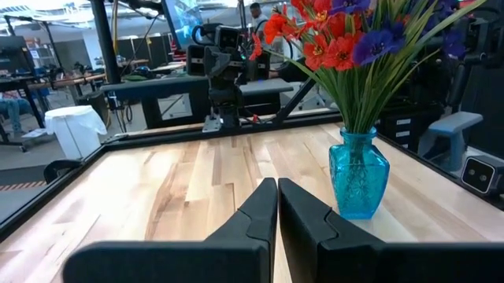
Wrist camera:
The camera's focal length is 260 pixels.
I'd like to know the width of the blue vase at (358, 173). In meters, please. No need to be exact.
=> 0.08 m
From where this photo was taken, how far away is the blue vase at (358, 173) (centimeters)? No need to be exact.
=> 33 cm
